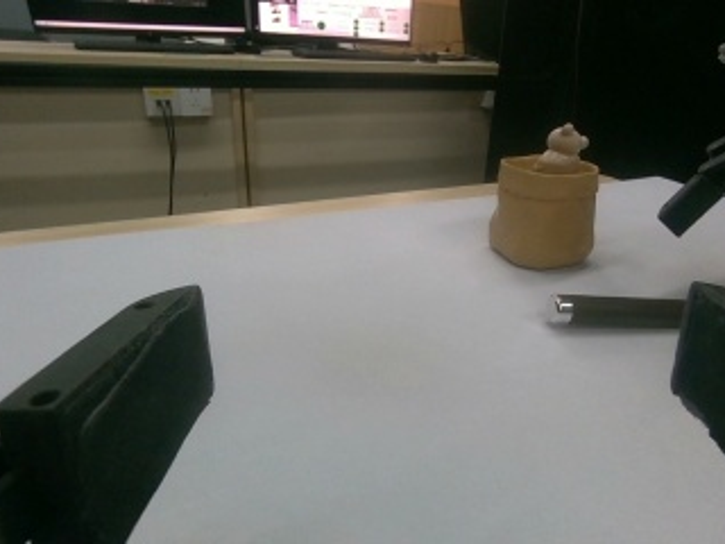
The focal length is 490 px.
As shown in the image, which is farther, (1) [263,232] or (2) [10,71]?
(2) [10,71]

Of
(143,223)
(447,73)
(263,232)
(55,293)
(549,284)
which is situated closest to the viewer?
(55,293)

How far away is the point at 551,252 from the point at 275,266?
0.21m

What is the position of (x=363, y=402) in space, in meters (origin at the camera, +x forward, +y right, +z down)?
(0.242, 0.001, 0.064)

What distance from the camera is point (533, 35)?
1.34 m

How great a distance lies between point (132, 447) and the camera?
0.07 m

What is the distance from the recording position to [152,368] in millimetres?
74

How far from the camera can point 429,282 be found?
35.8cm

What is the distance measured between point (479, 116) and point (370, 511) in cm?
171.8

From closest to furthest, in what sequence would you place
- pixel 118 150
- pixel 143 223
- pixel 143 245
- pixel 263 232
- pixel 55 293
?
pixel 55 293
pixel 143 245
pixel 263 232
pixel 143 223
pixel 118 150

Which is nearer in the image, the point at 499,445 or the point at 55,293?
the point at 499,445

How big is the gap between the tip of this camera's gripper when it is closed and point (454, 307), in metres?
0.22

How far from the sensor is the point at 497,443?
0.22m

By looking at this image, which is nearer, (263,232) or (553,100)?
(263,232)

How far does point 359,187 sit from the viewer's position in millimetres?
1682

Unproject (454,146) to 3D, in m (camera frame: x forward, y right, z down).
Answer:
(1.740, 0.329, -0.449)

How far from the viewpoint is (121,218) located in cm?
142.3

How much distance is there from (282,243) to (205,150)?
3.742 ft

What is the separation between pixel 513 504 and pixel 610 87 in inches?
48.45

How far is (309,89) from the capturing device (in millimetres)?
1476

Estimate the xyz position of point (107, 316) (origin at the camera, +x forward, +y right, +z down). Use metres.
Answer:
(0.309, -0.155, 0.027)

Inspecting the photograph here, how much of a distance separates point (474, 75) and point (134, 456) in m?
1.73

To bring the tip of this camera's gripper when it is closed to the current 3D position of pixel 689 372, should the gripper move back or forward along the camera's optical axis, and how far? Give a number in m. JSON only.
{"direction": "back", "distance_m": 0.029}

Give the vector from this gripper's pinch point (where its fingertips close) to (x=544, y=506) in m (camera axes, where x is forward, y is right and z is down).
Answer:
(0.077, 0.056, 0.085)

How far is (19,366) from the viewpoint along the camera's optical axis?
26.4 cm

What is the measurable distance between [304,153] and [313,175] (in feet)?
0.26

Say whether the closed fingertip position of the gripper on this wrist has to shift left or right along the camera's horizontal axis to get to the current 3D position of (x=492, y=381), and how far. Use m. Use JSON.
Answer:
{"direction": "right", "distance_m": 0.053}
